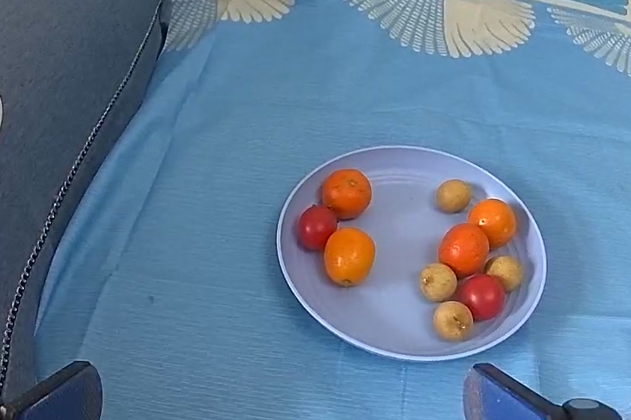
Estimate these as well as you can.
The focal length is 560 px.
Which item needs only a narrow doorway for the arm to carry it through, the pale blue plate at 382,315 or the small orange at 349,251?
the small orange

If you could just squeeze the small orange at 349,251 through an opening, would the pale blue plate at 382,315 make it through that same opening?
no

